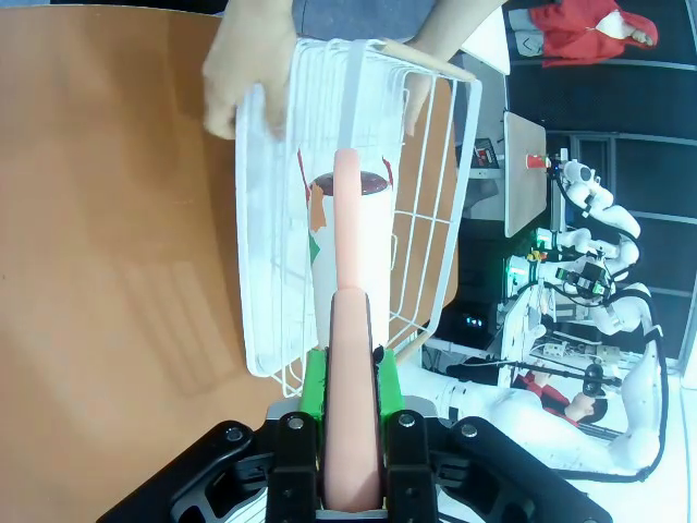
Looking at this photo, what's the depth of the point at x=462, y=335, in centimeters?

The depth is 263.2 cm.

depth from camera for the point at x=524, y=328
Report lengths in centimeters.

The camera is 225.7 cm from the point at x=524, y=328.

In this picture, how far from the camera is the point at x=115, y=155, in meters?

Looks like 0.333 m.

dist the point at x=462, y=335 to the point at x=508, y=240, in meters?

That's roughly 0.927 m.

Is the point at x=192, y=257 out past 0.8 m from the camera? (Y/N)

N

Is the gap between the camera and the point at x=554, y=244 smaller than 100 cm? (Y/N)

N

